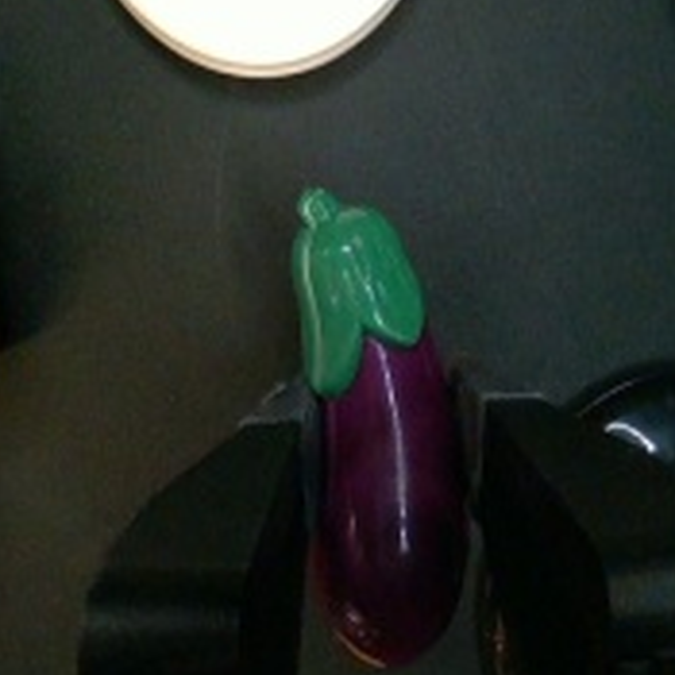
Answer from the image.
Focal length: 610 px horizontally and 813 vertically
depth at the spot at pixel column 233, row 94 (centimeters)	17.9
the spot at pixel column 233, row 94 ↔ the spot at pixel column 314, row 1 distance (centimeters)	3.1
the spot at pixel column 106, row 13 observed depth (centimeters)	17.7
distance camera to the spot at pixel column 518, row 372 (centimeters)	18.7
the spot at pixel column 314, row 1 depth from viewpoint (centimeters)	17.0
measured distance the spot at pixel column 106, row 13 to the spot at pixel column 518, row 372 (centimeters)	14.8
